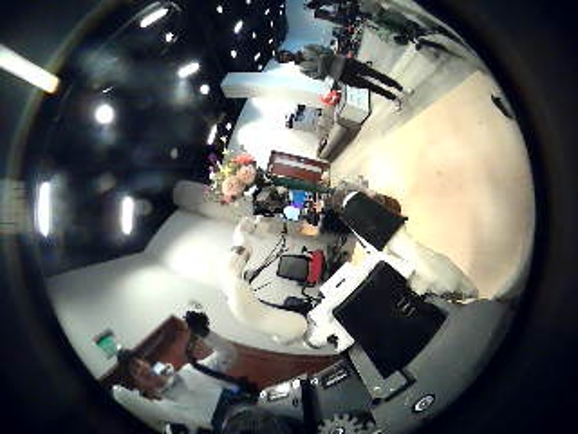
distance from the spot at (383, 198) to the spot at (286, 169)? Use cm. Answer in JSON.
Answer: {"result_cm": 418.3}
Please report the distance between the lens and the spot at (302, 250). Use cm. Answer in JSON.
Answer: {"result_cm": 223.4}
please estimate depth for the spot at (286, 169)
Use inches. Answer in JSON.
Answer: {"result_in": 171.8}
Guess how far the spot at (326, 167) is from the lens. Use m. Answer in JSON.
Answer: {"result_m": 4.301}
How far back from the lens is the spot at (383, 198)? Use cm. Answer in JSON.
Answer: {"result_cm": 44.0}
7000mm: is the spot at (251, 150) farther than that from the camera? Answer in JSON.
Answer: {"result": false}
